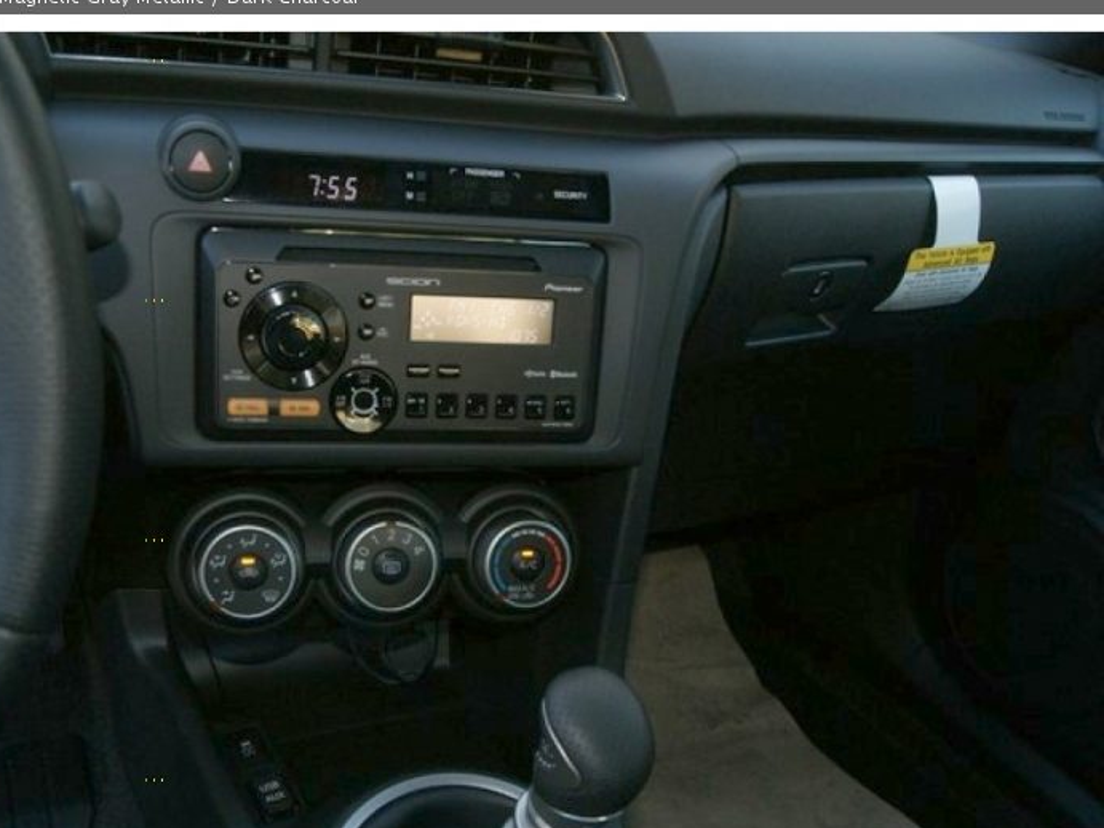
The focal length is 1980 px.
In camera coordinates, the floor mat at pixel (x=740, y=761) has a depth of 56.8 inches.
In camera coordinates, the dashboard vent louver at pixel (x=377, y=56) has a depth of 36.3 inches.
In camera coordinates, the car stereo head unit has a depth of 37.3 inches.
In camera coordinates, the gear shift lever has a depth of 32.3 inches.
In camera coordinates, the silver shifter trim has a depth of 40.3 inches.
In camera coordinates, the surface at (x=959, y=499) has a depth of 54.3 inches.
